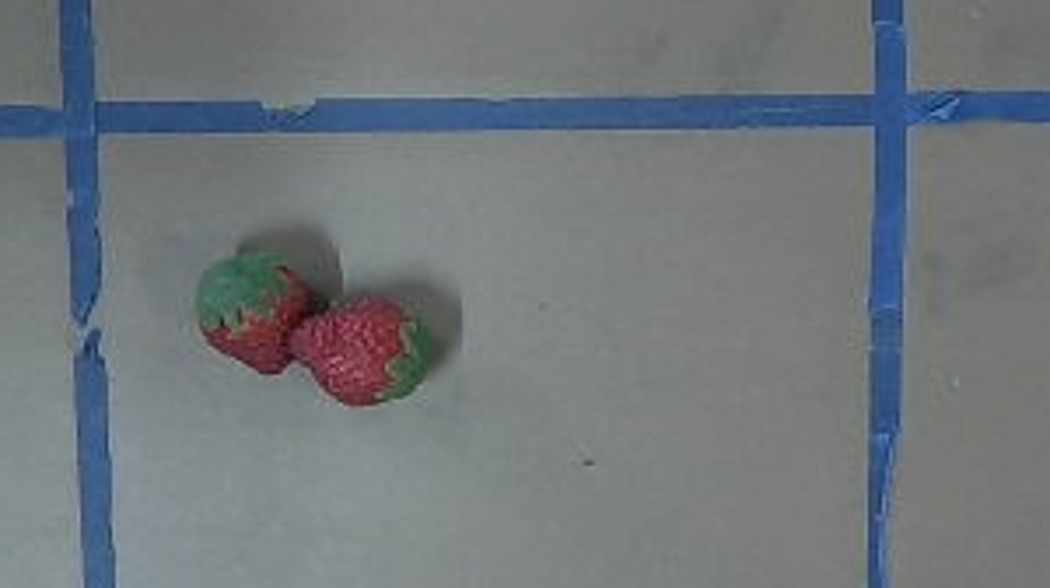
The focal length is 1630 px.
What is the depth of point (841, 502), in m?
0.506
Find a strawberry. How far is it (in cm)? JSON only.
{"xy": [257, 299], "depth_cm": 46.6}
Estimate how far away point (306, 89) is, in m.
0.486
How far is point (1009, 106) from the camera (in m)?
0.493
